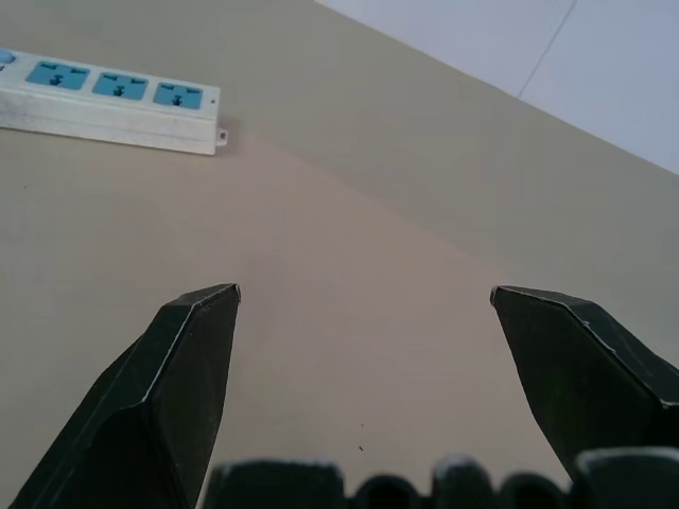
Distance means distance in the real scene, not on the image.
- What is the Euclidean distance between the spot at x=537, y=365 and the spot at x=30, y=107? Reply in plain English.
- Measured in 3D, the distance from the spot at x=537, y=365 to the spot at x=30, y=107 is 0.324 meters.
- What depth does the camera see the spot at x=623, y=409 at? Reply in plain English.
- The spot at x=623, y=409 appears at a camera distance of 0.061 meters.
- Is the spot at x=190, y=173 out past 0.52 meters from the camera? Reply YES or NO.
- NO
